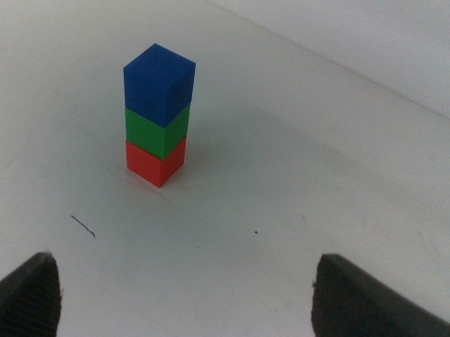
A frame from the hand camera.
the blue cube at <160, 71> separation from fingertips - 29.0 cm
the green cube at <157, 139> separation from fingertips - 31.8 cm
